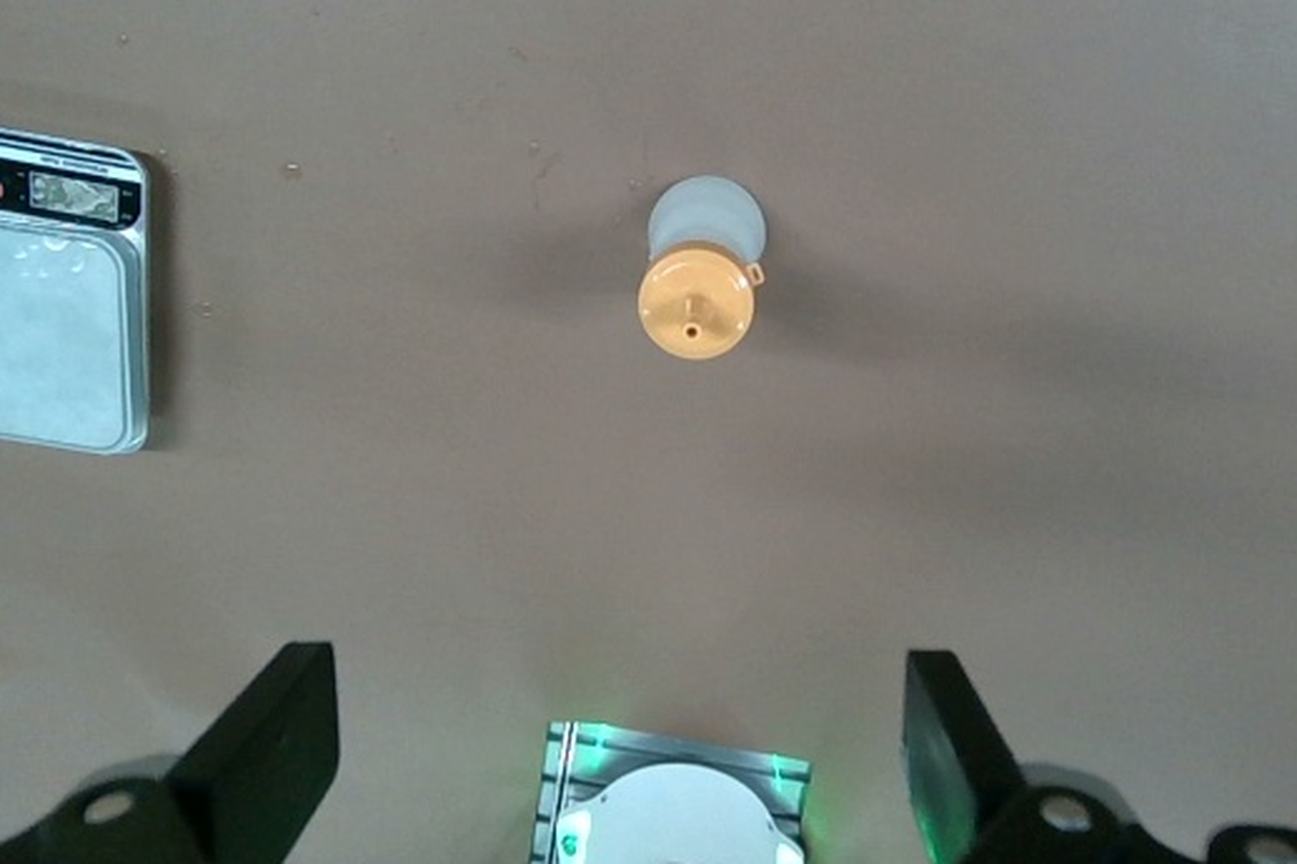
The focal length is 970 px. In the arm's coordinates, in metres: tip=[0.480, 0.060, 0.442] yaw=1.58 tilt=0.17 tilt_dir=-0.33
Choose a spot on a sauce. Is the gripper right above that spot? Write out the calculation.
Sauce: pixel (702, 279)
Where the gripper would land: (698, 276)
Offset right in the picture ≈ 0.002 m
Offset up in the picture ≈ -0.001 m
Picture right, in the arm's axes = (cos(yaw), sin(yaw)) = (cos(1.58), sin(1.58)) = (-0.009, 1.000)
Picture up, in the arm's axes = (-sin(yaw), cos(yaw)) = (-1.000, -0.009)
Move = offset right × picture right + offset up × picture up = 0.002 × (-0.009, 1.000) + (-0.001) × (-1.000, -0.009) = (0.001, 0.002) m
New position = tip + move = (0.480, 0.060) + (0.001, 0.002) = (0.481, 0.062) m
Length of the move = √(0.001² + 0.002²) = 0.002 m
Lined up (within 0.02 m)? 0.002 < 0.02, so yes
